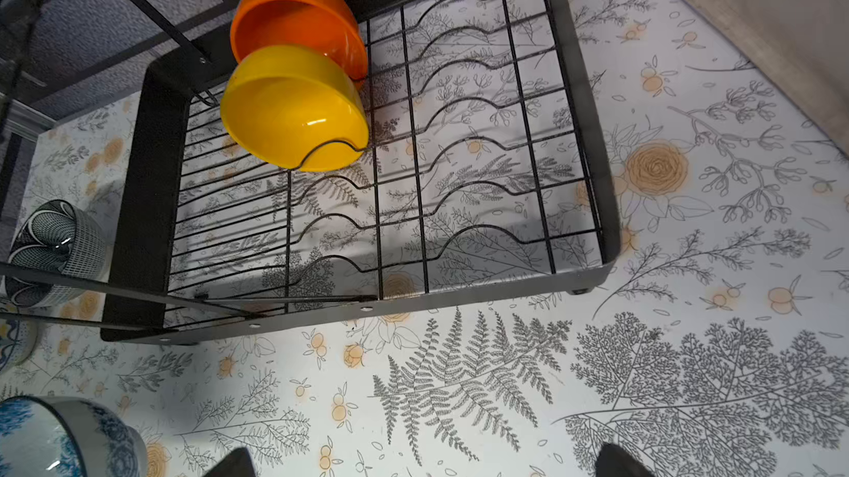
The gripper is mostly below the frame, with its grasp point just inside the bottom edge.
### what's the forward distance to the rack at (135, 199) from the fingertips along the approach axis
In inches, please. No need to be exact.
~10 in.

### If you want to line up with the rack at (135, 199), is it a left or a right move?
Left.

